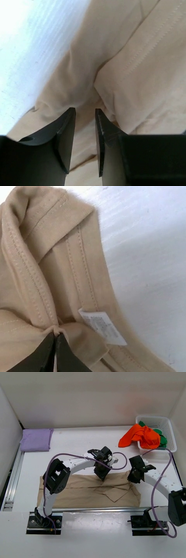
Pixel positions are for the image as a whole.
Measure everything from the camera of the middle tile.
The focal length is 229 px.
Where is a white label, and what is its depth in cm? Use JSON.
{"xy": [100, 326], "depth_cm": 15.8}
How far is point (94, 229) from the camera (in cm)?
14.7
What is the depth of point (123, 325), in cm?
17.4
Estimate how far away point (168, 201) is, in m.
0.14
